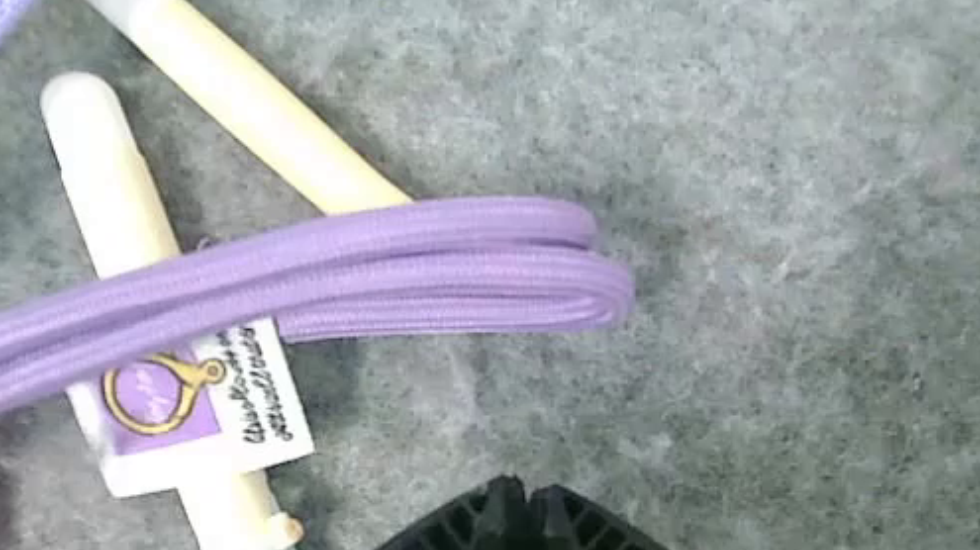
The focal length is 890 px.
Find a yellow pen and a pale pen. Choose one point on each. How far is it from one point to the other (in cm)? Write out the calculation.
Yellow pen: pixel (244, 91), depth ~ 15.0 cm
Pale pen: pixel (137, 222), depth ~ 14.6 cm
Difference across the image ~ 2.8 cm
Depth difference = 15.0 - 14.6 = 0.4 cm
Total distance = sqrt(difference across the image**2 + depth difference**2) = sqrt(2.8**2 + 0.4**2) = 2.8 cm
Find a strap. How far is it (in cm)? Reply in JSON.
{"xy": [305, 291], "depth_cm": 12.5}
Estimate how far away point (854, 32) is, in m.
0.151
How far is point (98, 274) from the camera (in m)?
0.146
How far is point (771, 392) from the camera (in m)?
0.142
